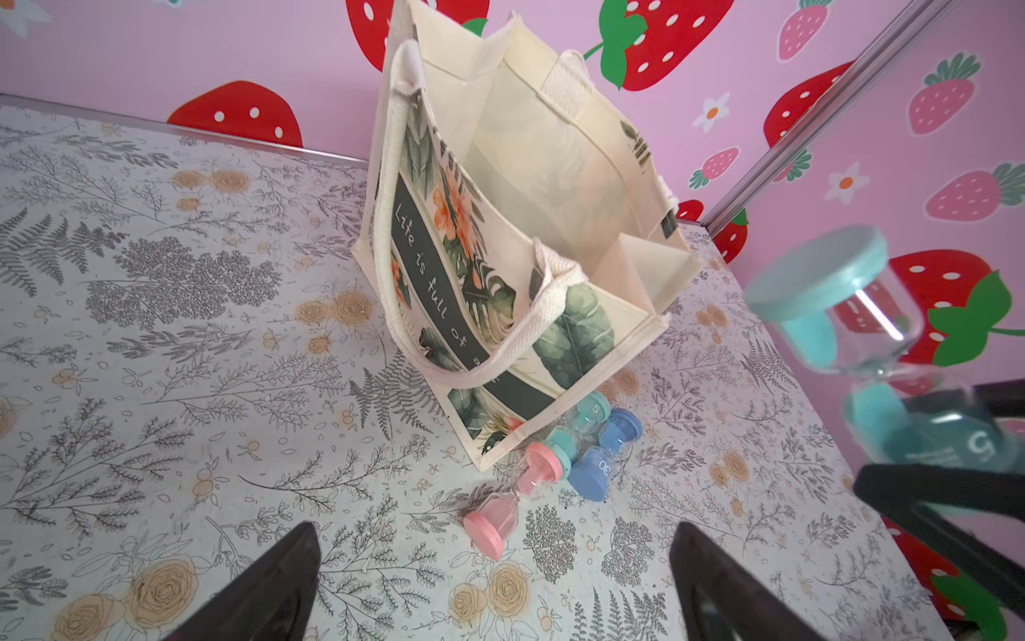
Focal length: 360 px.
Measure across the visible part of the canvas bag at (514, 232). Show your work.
Real size ≈ 27.1 cm
Opposite edges: (388, 35), (607, 377)
Size in the image = √((607 − 388)² + (377 − 35)²) = 406 px
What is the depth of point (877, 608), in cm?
43.9
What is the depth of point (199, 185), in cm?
42.1
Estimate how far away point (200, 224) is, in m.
0.40
